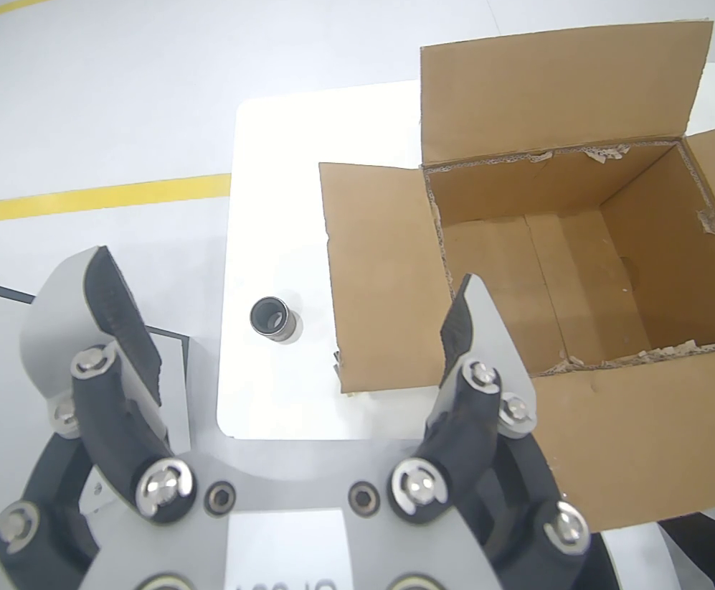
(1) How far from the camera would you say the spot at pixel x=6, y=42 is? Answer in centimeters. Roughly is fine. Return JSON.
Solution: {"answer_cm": 138}
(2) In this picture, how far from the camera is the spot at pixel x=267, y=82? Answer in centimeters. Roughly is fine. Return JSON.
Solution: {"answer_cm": 135}
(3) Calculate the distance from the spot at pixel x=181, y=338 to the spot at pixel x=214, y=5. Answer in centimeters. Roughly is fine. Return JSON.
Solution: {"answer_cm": 165}
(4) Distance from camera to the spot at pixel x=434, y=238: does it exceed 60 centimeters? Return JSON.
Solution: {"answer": false}
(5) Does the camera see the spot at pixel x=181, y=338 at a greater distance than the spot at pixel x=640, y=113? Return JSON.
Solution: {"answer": true}
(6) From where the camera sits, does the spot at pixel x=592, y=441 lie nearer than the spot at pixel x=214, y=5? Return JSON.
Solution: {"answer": true}
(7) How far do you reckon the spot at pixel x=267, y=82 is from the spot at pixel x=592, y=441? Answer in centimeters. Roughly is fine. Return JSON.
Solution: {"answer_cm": 157}
